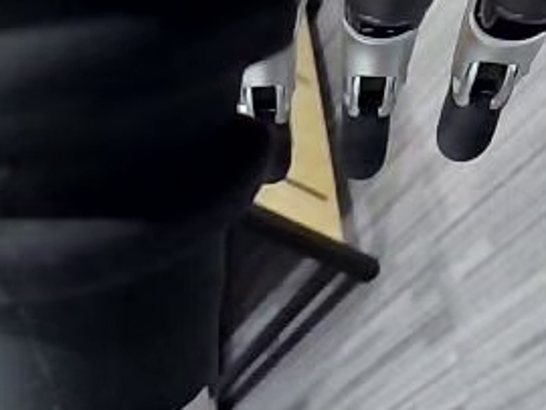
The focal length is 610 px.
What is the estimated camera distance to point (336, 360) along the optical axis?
117.3cm

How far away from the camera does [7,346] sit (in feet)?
0.202

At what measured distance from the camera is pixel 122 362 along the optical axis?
66 millimetres

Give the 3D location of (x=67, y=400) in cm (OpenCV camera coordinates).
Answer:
(-2.3, 2.2, 6.5)

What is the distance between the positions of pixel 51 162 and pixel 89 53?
0.033 feet

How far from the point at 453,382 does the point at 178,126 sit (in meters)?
0.912

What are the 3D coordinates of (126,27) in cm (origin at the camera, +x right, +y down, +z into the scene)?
(-1.1, -1.4, 5.0)

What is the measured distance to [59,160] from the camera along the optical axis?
0.054 m

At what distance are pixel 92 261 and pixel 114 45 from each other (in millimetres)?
20

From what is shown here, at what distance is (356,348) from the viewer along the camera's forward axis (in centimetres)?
112.8

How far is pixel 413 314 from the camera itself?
1032 mm

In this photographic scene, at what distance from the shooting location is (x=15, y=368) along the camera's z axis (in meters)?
0.063

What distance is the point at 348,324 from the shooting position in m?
1.189

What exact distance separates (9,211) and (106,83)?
0.015 m

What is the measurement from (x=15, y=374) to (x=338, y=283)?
48.30 inches

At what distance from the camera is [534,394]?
29.86 inches

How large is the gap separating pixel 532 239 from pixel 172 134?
2.959ft

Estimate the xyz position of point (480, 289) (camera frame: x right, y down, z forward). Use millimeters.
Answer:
(314, 129, 920)
